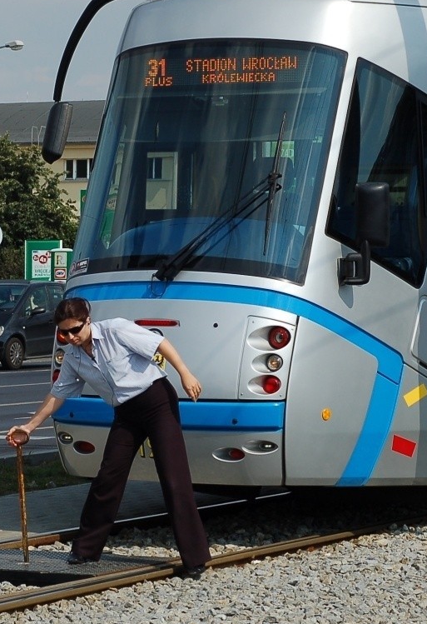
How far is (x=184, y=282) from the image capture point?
14038 millimetres

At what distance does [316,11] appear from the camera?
14.5 m

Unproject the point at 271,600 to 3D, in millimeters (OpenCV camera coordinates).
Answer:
(301, 1489, 11621)

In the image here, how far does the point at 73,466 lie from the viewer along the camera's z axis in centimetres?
1488

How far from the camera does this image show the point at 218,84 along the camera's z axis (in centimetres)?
1461

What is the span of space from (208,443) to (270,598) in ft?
7.25

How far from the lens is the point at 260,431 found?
13.5m

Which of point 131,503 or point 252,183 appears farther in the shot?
point 131,503

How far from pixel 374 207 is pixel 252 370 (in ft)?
4.14

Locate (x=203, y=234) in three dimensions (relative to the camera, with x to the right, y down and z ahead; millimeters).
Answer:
(-63, -488, 14198)

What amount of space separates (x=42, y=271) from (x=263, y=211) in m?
56.8

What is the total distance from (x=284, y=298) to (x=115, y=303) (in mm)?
1300

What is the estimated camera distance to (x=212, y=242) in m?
14.1

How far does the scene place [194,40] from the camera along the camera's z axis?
1488 centimetres

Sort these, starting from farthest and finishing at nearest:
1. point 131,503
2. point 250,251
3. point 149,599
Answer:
point 131,503 > point 250,251 > point 149,599

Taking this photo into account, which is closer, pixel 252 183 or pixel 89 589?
pixel 89 589

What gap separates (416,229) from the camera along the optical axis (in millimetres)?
15007

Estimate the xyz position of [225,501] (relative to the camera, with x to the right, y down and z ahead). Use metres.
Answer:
(0.10, 1.51, 17.94)

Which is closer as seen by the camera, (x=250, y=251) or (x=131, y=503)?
(x=250, y=251)

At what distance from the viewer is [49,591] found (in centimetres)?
1180

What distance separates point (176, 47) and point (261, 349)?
251 cm

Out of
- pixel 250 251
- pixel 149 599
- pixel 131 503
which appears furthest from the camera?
pixel 131 503

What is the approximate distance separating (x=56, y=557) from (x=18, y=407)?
61.2ft
